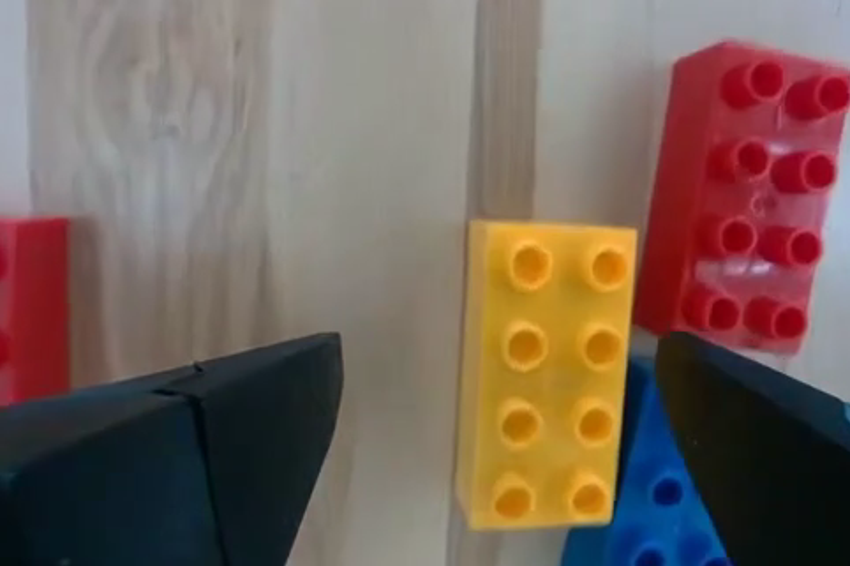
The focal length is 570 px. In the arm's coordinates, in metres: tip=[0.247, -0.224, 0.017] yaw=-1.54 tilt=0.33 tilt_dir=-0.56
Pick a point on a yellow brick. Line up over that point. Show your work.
Yellow brick: pixel (547, 371)
Where the gripper would land: (502, 358)
Gap right in the picture: about 0.009 m
Gap up in the picture: about -0.002 m
Picture right, in the arm's axes = (cos(yaw), sin(yaw)) = (cos(-1.54), sin(-1.54)) = (0.031, -1.000)
Picture up, in the arm's axes = (-sin(yaw), cos(yaw)) = (1.000, 0.031)
Move = gap right * picture right + gap up * picture up = 0.009 * (0.031, -1.000) + (-0.002) * (1.000, 0.031) = (-0.002, -0.009) m
New position = tip + move = (0.247, -0.224) + (-0.002, -0.009) = (0.245, -0.233) m
Distance to move = sqrt((-0.002)^2 + (-0.009)^2) = 0.009 m
Lined up before moving (within 0.02 m)? 0.009 < 0.02, so yes
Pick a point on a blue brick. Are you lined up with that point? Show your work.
Blue brick: pixel (655, 499)
Where the gripper would land: (502, 358)
Gap right in the picture: about 0.034 m
Gap up in the picture: about -0.033 m
Picture right, in the arm's axes = (cos(yaw), sin(yaw)) = (cos(-1.54), sin(-1.54)) = (0.031, -1.000)
Picture up, in the arm's axes = (-sin(yaw), cos(yaw)) = (1.000, 0.031)
Move = gap right * picture right + gap up * picture up = 0.034 * (0.031, -1.000) + (-0.033) * (1.000, 0.031) = (-0.032, -0.035) m
New position = tip + move = (0.247, -0.224) + (-0.032, -0.035) = (0.215, -0.259) m
Distance to move = sqrt((-0.032)^2 + (-0.035)^2) = 0.047 m
Lined up (within 0.02 m)? 0.047 >= 0.02, so no
